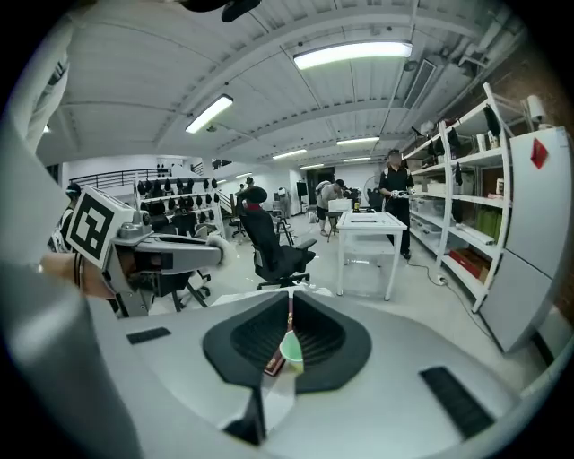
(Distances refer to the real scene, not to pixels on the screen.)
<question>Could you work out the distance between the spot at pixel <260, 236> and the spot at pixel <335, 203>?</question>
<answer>1.99 meters</answer>
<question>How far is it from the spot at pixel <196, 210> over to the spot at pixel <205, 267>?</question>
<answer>3.66 meters</answer>
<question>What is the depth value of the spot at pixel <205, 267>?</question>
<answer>0.14 meters</answer>
